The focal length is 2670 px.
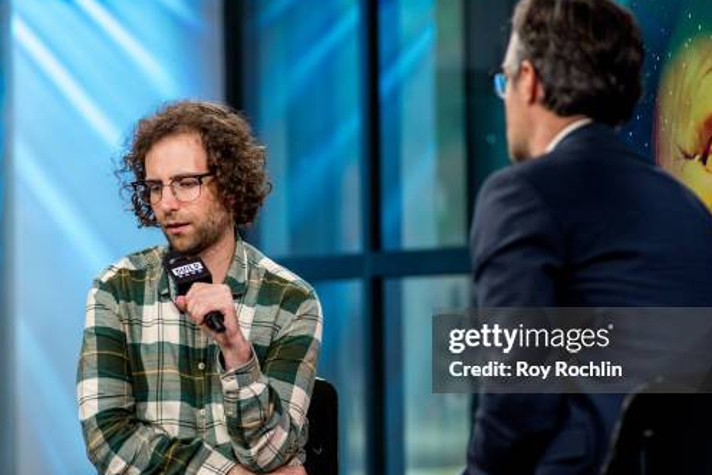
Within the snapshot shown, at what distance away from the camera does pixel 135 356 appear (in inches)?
198

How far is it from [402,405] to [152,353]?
4.67 m

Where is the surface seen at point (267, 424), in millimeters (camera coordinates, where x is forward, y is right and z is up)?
(4789, -158, -335)

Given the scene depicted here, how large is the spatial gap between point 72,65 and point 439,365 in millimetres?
5774

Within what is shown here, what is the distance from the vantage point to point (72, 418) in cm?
973

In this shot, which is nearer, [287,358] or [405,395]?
[287,358]

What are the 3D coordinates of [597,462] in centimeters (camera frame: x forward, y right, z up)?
(359, 33, -30)

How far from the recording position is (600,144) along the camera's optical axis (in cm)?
379

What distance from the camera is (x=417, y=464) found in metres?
9.54

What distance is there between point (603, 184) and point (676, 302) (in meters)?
0.20

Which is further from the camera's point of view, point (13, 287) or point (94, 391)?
point (13, 287)

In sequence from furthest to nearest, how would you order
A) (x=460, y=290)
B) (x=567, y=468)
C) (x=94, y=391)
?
(x=460, y=290)
(x=94, y=391)
(x=567, y=468)

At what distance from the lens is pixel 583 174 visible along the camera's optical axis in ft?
12.2

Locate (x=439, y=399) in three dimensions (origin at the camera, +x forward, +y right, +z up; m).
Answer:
(9.45, 0.30, -0.57)

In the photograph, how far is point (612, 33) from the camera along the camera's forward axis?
3809 millimetres

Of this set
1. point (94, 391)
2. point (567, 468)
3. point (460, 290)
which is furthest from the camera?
point (460, 290)

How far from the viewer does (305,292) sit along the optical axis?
512cm

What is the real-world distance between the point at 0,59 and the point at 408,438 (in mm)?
2003

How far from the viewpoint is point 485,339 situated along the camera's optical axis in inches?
148

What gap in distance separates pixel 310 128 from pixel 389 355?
111cm

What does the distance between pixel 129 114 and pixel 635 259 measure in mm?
6569

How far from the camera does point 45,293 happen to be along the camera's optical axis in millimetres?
9663

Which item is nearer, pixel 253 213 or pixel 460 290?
pixel 253 213
